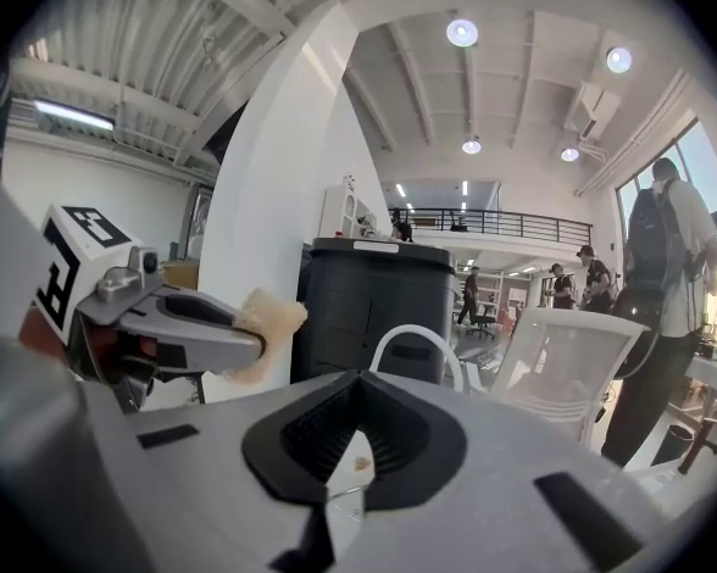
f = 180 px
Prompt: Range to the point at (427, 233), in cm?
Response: Somewhere near 620.1cm.

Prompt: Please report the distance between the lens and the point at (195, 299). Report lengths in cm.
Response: It's 13.6cm away.

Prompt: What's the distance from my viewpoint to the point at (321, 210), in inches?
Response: 74.6in.

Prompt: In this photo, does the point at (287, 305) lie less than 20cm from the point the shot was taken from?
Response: Yes

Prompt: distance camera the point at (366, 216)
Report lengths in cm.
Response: Approximately 251.4cm.

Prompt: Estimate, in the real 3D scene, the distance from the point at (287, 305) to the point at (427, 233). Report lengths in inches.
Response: It comes to 269.4in.

